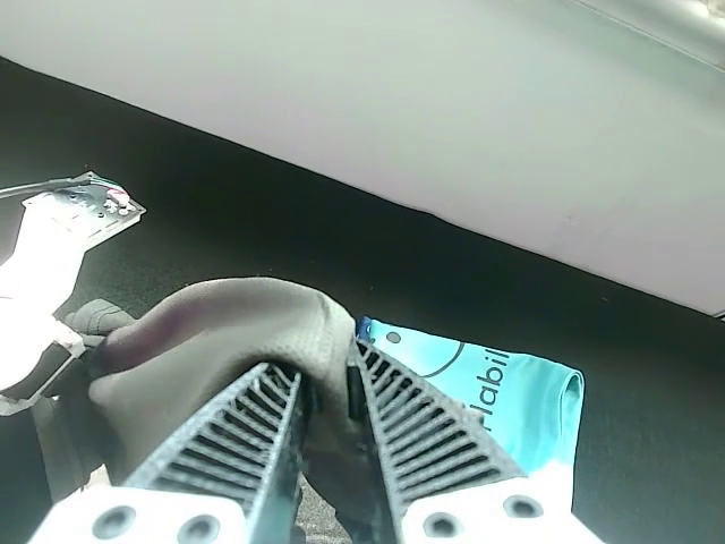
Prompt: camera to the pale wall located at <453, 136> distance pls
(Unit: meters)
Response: 0.448 meters.

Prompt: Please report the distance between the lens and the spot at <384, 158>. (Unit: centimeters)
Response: 48.6 centimeters.

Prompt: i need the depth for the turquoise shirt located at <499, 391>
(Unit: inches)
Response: 15.7 inches.

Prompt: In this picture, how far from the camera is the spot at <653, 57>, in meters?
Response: 0.346 meters.

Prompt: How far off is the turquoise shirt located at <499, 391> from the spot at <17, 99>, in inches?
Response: 19.7 inches.

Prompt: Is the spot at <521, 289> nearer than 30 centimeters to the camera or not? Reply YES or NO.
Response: NO.

